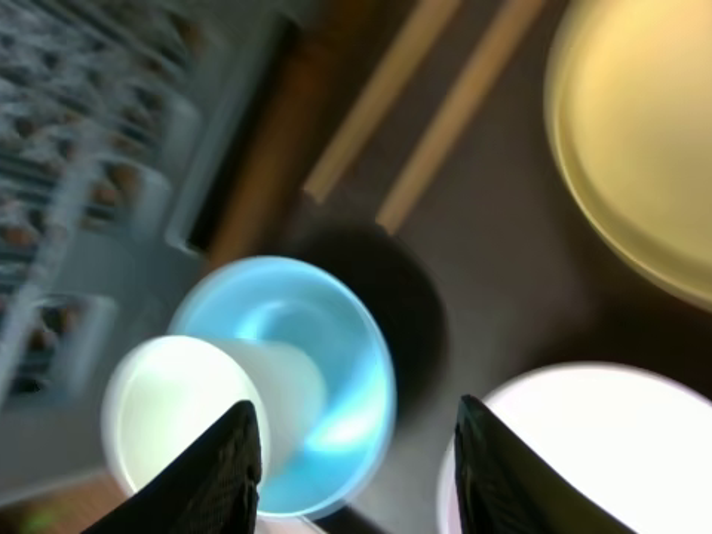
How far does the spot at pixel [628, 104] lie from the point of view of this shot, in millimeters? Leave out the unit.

227

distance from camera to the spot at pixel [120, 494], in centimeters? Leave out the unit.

31.0

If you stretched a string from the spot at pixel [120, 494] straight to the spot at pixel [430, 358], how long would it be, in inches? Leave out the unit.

8.9

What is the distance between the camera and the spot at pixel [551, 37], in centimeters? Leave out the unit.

24.5

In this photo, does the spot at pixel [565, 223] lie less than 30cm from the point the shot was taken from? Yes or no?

yes

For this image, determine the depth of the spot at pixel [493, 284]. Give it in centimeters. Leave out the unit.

24.1

